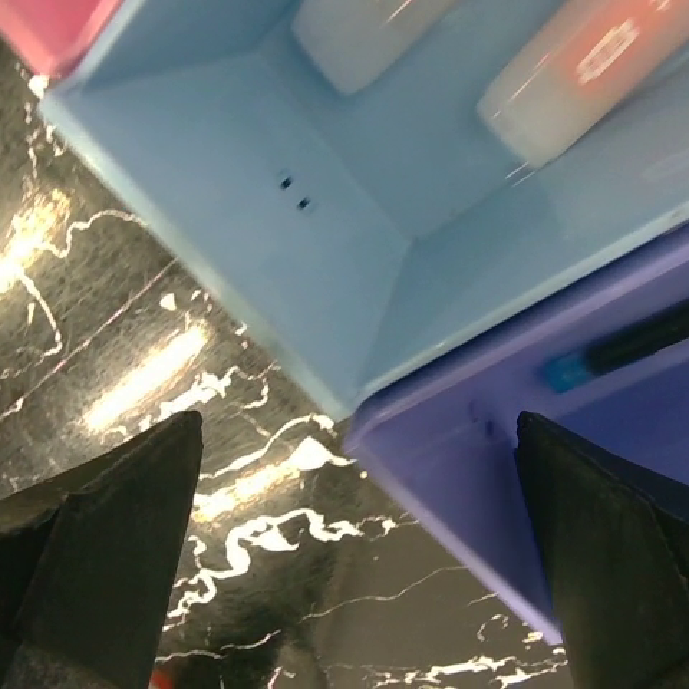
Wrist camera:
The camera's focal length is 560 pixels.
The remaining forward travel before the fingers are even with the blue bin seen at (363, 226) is 3.4 cm.
